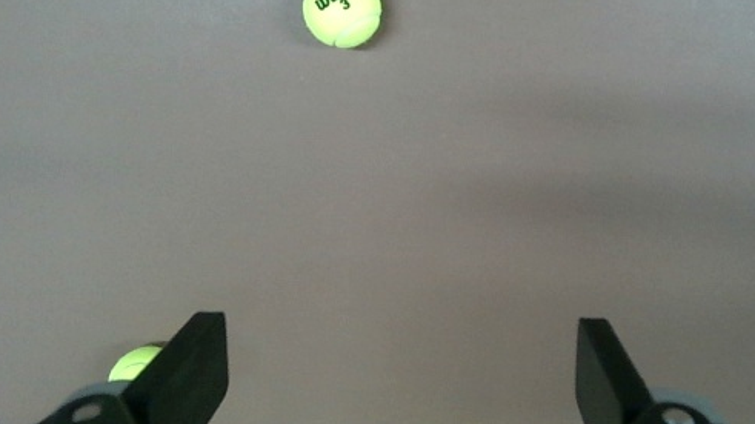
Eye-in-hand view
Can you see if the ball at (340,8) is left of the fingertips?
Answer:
Yes
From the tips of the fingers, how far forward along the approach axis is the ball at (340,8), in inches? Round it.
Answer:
I'd say 14 in.
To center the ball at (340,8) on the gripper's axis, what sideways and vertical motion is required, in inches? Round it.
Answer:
Move 3 in left and 5 in up.
